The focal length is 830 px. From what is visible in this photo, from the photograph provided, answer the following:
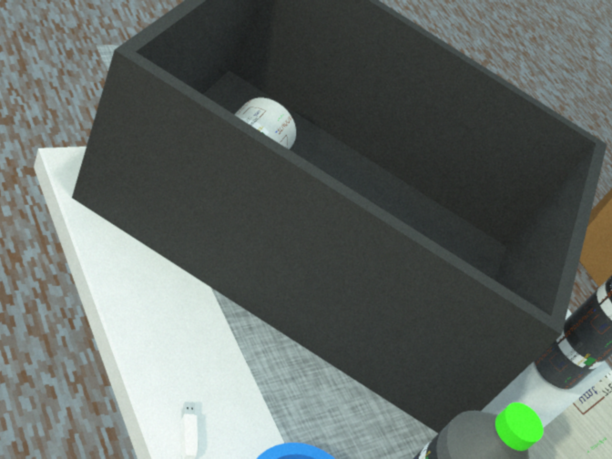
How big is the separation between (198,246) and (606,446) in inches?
14.66

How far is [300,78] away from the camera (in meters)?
0.926

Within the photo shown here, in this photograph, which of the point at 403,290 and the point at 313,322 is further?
the point at 313,322

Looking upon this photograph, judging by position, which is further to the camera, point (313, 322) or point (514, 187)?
point (514, 187)

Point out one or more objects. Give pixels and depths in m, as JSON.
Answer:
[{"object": "can", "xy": [598, 329], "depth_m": 0.767}, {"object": "plug", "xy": [188, 432], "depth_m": 0.626}]

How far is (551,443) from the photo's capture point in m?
0.692

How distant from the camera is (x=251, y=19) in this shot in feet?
2.980

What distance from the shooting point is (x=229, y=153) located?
0.646 metres

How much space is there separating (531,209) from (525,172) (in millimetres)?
47

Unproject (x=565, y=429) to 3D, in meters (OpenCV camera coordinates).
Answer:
(0.212, 0.164, 0.678)

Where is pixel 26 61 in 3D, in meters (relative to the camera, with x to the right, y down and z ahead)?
(-0.691, -0.416, 2.067)

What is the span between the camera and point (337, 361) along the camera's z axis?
731mm

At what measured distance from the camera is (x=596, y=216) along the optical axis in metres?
2.358

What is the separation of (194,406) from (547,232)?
0.379 m

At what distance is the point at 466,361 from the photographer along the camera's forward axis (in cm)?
67.1

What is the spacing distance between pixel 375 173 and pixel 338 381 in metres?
0.292

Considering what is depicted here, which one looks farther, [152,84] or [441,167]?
[441,167]

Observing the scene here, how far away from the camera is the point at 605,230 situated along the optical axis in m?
2.340
